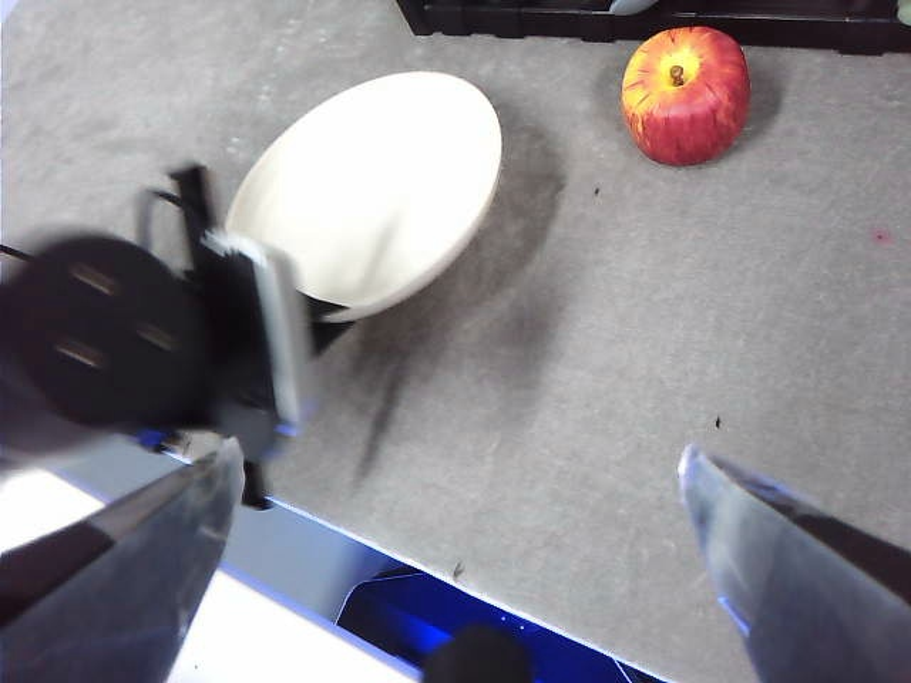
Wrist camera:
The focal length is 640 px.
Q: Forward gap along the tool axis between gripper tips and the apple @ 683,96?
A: Approx. 25 centimeters.
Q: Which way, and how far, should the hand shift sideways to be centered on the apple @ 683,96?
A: Estimate: 12 centimeters to the right.
